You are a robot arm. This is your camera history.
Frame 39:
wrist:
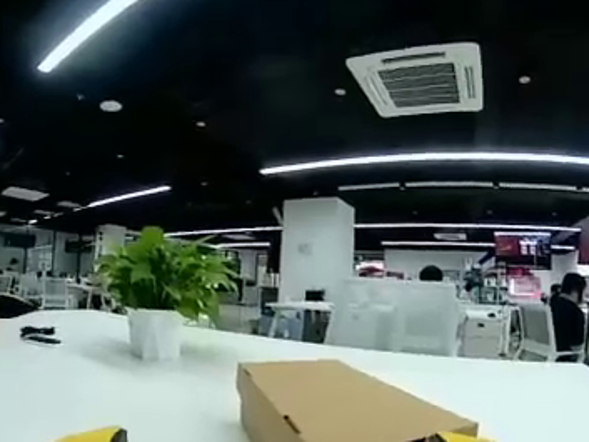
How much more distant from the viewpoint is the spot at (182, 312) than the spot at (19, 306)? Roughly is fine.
0.5 meters
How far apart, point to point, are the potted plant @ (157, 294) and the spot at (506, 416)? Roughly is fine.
0.8 meters
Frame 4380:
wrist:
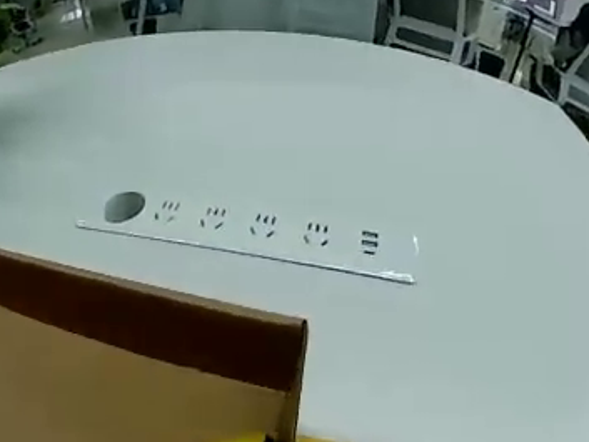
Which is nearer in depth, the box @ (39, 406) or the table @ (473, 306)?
the box
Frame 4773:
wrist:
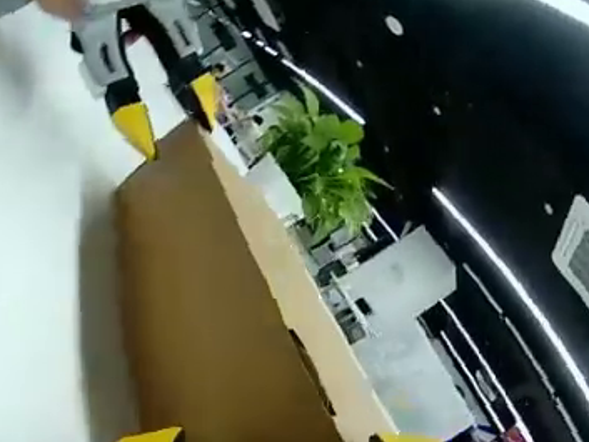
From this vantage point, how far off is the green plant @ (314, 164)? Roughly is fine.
0.8 meters
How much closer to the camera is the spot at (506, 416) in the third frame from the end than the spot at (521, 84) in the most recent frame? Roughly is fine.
1.6 meters
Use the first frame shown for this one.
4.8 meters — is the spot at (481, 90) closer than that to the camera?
yes
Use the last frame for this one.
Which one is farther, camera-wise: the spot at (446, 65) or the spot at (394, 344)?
the spot at (446, 65)
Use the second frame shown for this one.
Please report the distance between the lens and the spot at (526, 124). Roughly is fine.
0.5 meters
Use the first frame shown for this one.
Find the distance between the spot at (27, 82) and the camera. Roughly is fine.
2.3 meters
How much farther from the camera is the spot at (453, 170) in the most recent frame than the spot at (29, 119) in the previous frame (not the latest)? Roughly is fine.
3.2 meters
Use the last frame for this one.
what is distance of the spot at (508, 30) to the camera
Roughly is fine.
1.8 meters
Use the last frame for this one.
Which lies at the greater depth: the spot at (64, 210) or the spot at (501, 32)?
the spot at (501, 32)
